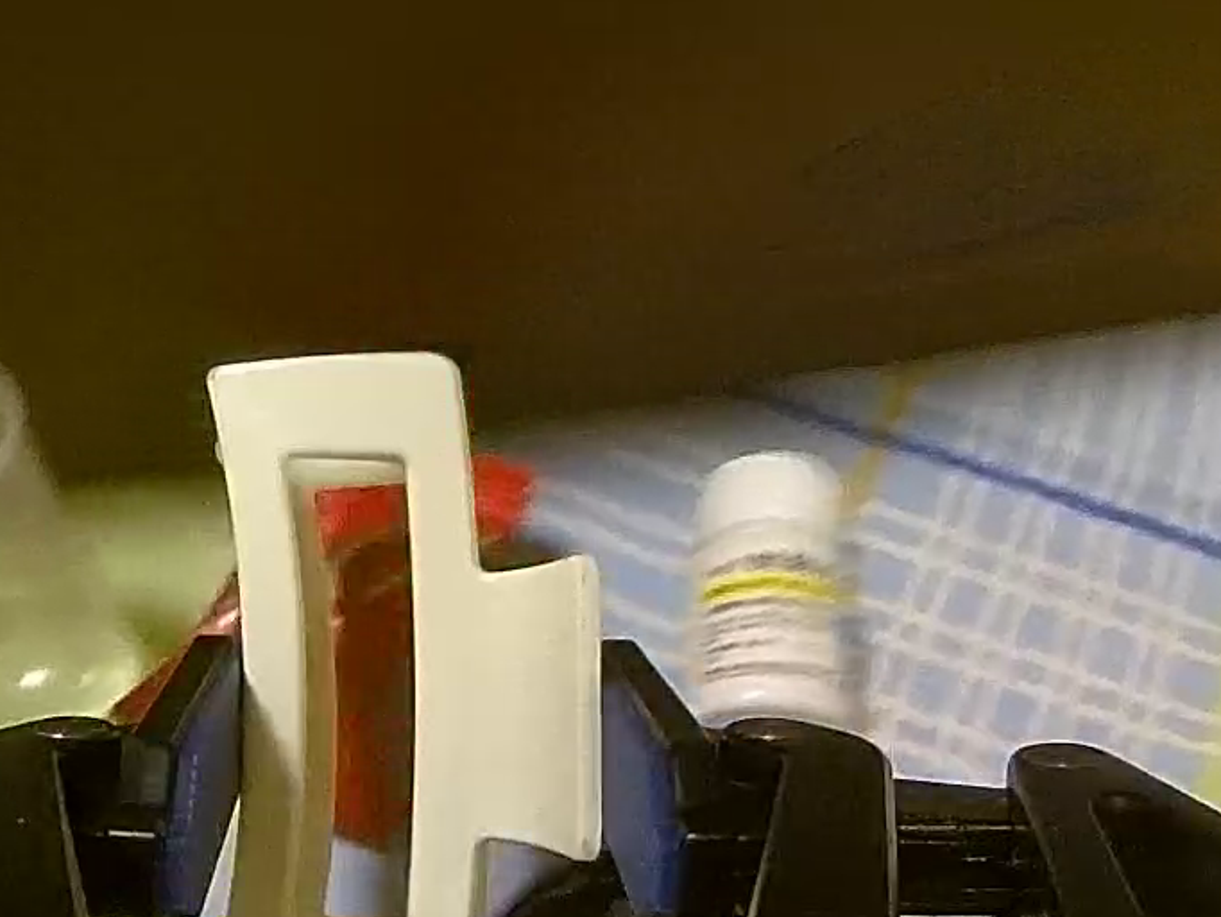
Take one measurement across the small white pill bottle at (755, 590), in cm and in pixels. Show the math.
Physical size ≈ 2.4 cm
Edges: (695, 590), (844, 590)
Size in pixels = 844 − 695 = 149 px
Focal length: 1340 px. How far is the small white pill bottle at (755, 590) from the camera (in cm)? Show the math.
Depth = focal length × physical size ÷ size in pixels = 1340 × 2.4 ÷ 149 = 21.6 cm
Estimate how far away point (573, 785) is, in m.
0.126
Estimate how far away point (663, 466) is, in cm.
24.4
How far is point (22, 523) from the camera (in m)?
0.187
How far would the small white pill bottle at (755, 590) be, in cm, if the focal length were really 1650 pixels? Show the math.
Depth = focal length × physical size ÷ size in pixels = 1650 × 2.4 ÷ 149 = 26.6 cm
